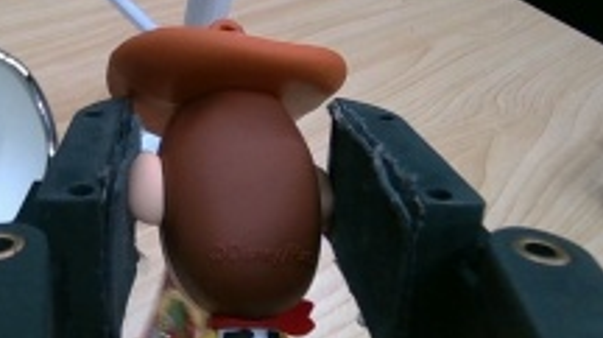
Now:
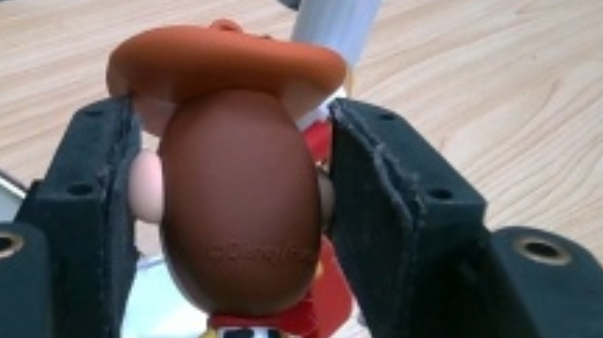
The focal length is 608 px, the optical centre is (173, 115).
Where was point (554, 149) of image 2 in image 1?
[419, 91]
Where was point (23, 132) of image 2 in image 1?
hidden
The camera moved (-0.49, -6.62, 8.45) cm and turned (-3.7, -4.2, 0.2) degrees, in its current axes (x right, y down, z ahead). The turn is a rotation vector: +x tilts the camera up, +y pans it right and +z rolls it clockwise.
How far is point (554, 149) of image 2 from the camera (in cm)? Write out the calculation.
Match in image 1: (419, 91)
Lens distortion: small
Corrected for the turn = (419, 91) rotated by (3.7, 4.2, -0.2) degrees = (474, 49)
Parallax in y = 49 - 149 = -100 px
Pixels from centre = 49 - 115 = -66 px
Depth = (focal length × move down - pixels from centre × move ahead) / parallax = (608 × (-6.62) - (-66) × 8.45) / (-100) = (-4024.96 - (-557.7)) / (-100) = -3467.26 / (-100) = 34.7 cm
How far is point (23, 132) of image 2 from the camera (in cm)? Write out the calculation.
Match in image 1: hidden, so can't triangulate
Depth ≈ 32.6 cm
